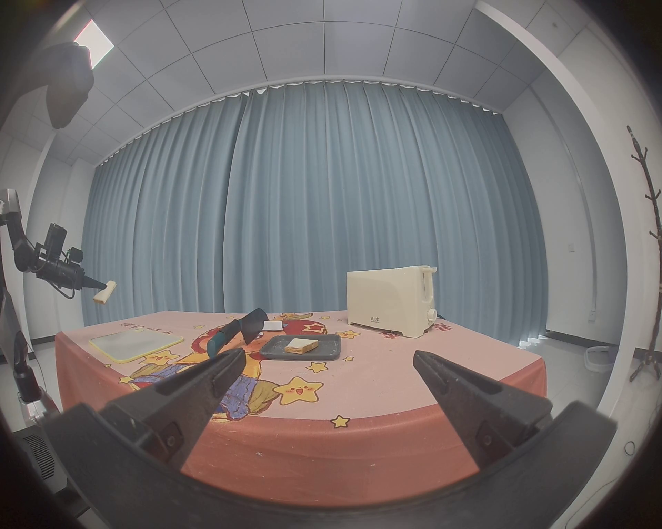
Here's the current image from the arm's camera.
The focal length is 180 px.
camera-nearest of point 343,428 and point 329,309:
point 343,428
estimated depth of point 211,188 (m):
1.26
depth at point 205,139 (m):
1.31
sensor-to-point 368,229 distance (m):
1.26
point 240,165 distance from lens (m):
1.26
point 323,211 depth (m):
1.26
3D distance between point 343,428 and point 205,139 (m):
2.20
